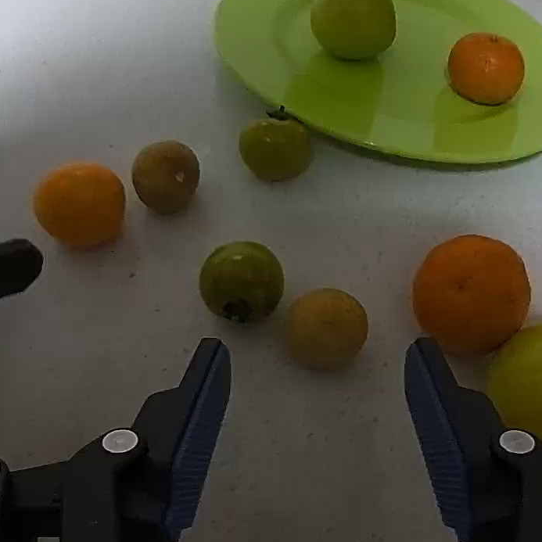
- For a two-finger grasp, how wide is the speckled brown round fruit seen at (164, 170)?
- Approximately 2.7 cm.
